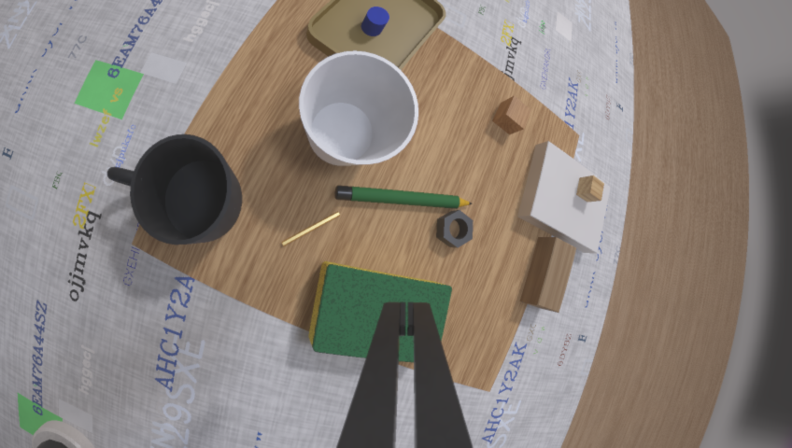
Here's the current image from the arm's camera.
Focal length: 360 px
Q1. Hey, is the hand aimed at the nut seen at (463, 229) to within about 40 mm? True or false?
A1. False

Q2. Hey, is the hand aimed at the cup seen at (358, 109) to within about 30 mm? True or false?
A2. False

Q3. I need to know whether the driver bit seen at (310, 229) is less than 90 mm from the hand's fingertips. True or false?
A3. False

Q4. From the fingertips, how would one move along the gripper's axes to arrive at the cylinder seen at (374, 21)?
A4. 32 mm left, 161 mm up, 235 mm forward

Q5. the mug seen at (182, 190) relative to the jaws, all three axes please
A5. 194 mm left, 15 mm up, 136 mm forward

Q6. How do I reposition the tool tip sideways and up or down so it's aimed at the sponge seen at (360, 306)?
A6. 37 mm left, 81 mm down

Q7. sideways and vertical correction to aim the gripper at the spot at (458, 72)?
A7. 56 mm right, 113 mm up

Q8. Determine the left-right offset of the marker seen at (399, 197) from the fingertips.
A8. 7 mm left

